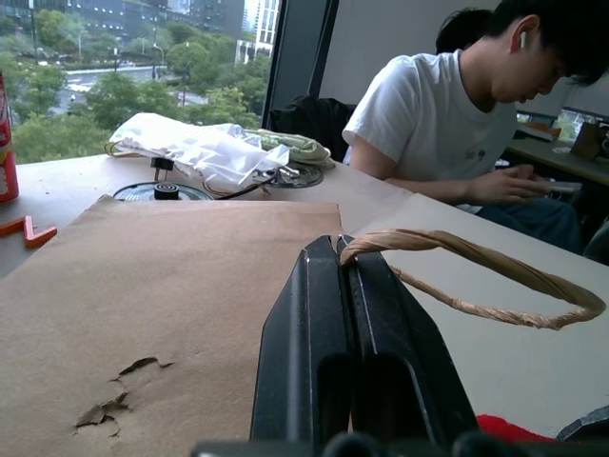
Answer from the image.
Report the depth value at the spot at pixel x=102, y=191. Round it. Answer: ~48 cm
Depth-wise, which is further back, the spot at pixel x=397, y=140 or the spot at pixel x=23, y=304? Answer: The spot at pixel x=397, y=140
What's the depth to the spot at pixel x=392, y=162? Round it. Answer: ~83 cm
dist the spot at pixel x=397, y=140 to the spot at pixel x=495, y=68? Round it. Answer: ~24 cm
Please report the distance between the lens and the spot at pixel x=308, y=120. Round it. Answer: ~88 cm
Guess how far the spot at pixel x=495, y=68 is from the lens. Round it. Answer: ~77 cm
